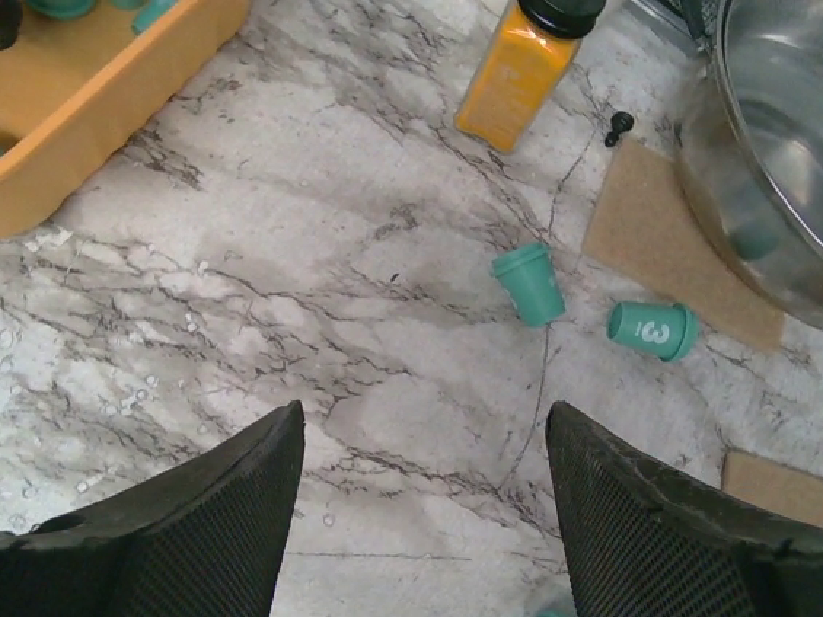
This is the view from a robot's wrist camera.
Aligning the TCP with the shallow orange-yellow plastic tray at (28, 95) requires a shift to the left.
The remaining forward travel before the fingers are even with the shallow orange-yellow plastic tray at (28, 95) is 8.1 in.
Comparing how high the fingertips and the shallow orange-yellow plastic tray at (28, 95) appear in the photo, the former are lower.
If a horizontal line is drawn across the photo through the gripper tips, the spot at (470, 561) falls below it.
